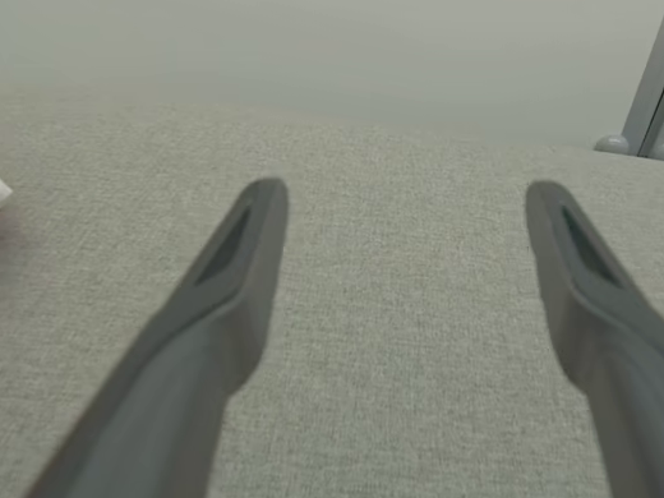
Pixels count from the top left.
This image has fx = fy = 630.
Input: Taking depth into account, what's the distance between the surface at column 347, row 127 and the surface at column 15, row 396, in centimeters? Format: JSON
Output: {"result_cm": 23.6}
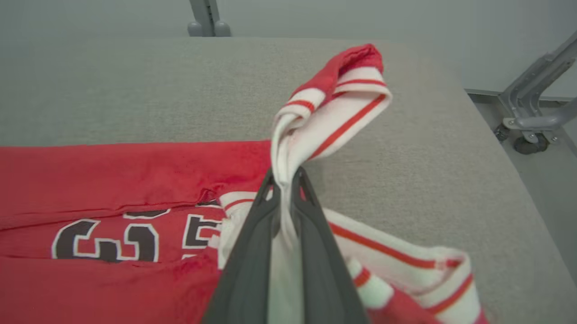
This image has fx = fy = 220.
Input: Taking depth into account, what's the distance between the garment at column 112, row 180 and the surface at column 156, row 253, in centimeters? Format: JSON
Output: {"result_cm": 7.4}
